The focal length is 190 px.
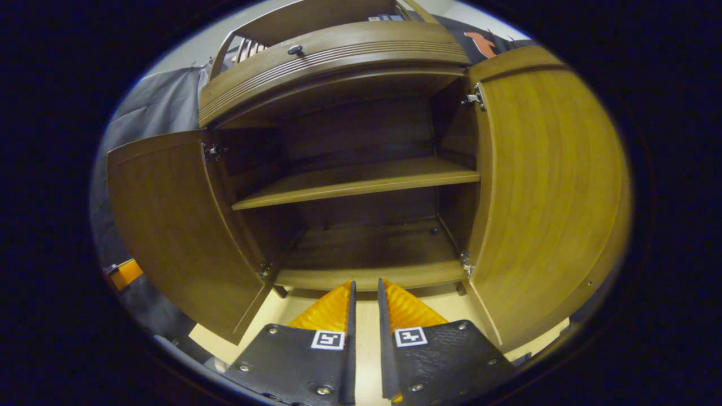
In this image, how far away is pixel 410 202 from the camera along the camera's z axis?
27.00 inches

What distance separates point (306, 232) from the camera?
75.1cm

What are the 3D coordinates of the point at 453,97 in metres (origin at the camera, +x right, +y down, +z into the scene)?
(0.202, -0.275, 0.294)

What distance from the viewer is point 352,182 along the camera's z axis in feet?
1.087

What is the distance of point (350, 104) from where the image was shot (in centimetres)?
49.1

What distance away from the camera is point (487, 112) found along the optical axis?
200 millimetres

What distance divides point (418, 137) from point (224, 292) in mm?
728

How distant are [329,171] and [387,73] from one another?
34.7 cm

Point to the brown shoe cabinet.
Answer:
(338, 62)

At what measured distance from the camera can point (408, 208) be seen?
0.699m

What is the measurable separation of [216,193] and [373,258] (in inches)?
19.00

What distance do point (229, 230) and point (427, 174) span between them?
45.1 centimetres

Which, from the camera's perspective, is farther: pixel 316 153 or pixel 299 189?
pixel 316 153

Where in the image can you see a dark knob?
[294,49]

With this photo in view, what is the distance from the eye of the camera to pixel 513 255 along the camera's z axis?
19.9cm

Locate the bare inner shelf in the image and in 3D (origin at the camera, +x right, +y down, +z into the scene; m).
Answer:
[361, 180], at (-0.001, -0.056, 0.335)

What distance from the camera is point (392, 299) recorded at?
0.360ft

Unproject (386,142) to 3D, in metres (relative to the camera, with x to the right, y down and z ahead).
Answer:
(0.078, -0.236, 0.543)

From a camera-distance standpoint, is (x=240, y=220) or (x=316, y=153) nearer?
(x=240, y=220)

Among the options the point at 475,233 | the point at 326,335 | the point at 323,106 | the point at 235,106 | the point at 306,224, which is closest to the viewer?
the point at 326,335
